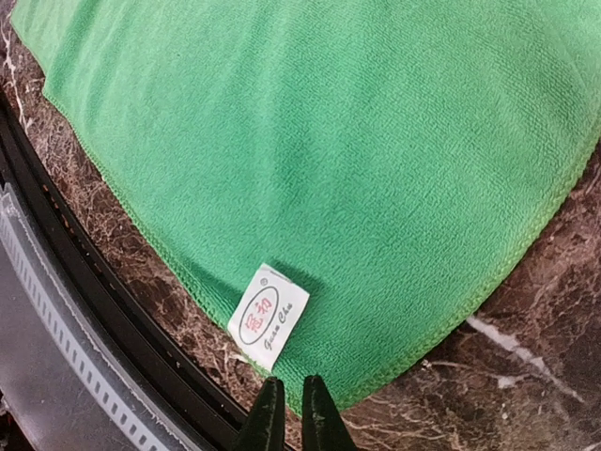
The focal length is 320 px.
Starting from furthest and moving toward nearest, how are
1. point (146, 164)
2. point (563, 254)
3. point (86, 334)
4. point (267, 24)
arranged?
point (86, 334)
point (146, 164)
point (267, 24)
point (563, 254)

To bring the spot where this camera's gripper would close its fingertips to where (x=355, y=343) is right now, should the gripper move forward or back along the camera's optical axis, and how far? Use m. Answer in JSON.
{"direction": "forward", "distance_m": 0.026}

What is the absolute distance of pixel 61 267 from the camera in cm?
20.3

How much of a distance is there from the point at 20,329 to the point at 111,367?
0.189 m

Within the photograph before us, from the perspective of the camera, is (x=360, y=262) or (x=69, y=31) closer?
(x=360, y=262)

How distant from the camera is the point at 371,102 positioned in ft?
0.363

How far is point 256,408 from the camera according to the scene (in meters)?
0.073

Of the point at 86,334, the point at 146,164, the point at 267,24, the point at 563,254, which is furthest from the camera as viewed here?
the point at 86,334

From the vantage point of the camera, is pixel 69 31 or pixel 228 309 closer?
pixel 228 309

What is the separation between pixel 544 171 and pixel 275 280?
0.355 ft

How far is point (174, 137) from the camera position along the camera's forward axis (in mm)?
146

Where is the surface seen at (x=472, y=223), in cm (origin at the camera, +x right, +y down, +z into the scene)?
(6.4, -0.1, 10.1)

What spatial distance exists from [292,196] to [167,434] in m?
0.179

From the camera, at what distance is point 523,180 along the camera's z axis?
0.092 meters

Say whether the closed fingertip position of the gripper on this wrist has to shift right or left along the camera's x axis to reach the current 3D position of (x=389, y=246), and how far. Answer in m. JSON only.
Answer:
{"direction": "right", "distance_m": 0.035}

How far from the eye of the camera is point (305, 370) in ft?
0.413

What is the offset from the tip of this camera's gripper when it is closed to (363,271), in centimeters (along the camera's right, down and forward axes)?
(2.7, -3.5, 2.4)

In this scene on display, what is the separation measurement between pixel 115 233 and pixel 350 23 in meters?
0.167

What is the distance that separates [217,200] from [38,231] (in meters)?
0.199

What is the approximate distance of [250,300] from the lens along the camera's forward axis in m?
0.124

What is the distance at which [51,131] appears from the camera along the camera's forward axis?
198 millimetres

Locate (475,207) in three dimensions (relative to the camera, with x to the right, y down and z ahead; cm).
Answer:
(6.4, -0.7, 10.0)

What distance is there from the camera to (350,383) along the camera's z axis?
12.1cm

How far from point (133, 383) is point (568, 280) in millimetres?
246

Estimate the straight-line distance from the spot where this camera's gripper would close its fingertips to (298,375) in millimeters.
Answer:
35

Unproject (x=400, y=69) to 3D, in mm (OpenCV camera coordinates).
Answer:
(40, -58, 105)

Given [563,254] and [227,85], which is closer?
[563,254]
